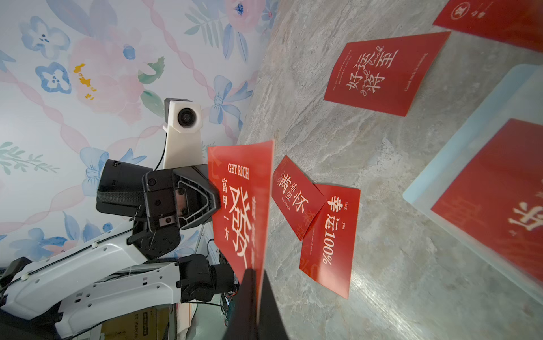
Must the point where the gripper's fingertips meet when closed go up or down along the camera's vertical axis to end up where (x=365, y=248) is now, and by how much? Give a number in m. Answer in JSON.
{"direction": "down", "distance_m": 0.046}

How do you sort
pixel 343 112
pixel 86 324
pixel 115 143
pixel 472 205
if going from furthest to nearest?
1. pixel 115 143
2. pixel 86 324
3. pixel 343 112
4. pixel 472 205

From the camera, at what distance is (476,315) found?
0.17 meters

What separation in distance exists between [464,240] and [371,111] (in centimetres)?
17.3

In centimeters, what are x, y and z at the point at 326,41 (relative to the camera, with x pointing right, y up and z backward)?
(13.0, 23.1, -36.6)

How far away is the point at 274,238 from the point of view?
405 mm

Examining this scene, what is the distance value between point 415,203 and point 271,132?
0.32 metres

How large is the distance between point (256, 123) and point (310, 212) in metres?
0.31

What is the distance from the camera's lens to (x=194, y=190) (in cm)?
21.6

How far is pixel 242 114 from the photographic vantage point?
2.217 ft

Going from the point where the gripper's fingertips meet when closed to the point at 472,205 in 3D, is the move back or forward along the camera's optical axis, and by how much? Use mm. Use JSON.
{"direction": "forward", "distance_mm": 71}

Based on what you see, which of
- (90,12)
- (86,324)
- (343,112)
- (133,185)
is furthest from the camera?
(90,12)

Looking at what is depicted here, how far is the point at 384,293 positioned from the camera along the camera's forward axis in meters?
0.23

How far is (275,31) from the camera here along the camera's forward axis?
21.10 inches

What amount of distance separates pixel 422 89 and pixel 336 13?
231mm

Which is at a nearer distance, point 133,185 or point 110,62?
point 133,185

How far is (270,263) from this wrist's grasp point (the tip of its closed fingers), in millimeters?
337

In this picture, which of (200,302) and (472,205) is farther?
(200,302)

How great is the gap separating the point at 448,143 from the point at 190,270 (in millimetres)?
477

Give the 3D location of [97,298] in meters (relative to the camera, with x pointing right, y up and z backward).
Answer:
(-0.288, -0.213, -0.338)

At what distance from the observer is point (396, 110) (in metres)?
0.24

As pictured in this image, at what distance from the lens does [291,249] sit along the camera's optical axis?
0.36 metres

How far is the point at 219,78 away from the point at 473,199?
0.61 metres

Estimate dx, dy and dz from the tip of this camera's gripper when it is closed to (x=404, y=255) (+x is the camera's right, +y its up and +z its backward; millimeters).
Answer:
(166, -40, -122)

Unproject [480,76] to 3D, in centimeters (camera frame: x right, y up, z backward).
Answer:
(22.0, 8.7, -18.9)

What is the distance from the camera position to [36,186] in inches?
19.44
